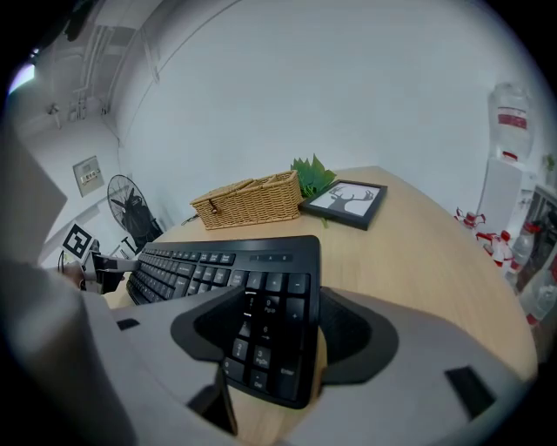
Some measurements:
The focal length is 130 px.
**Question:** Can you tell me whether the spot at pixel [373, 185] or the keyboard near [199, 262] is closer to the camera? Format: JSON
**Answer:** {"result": "keyboard near [199, 262]"}

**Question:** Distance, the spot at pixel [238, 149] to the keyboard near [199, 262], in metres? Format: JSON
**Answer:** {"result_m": 0.804}

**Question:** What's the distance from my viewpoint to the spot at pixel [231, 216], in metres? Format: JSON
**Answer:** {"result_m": 0.327}

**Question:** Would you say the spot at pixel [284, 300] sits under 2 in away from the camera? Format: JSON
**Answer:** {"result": false}

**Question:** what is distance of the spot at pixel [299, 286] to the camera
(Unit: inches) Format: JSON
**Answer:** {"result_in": 4.0}

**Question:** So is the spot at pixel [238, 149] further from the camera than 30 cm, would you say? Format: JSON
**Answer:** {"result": true}

